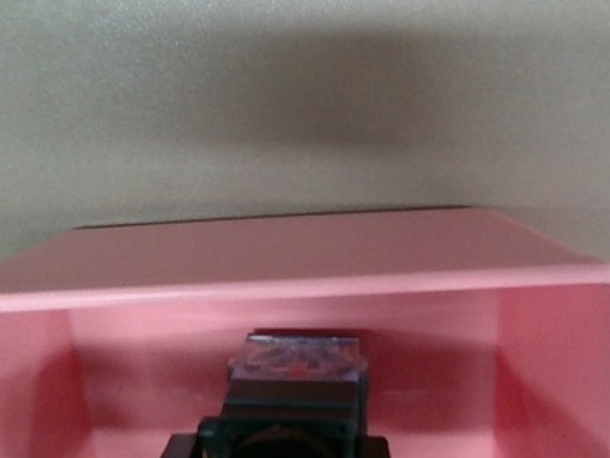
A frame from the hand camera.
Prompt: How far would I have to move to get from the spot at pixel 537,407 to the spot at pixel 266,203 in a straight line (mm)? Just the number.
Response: 93

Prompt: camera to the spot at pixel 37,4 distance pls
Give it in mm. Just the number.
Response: 173

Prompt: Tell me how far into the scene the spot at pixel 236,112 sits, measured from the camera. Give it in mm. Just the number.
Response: 180

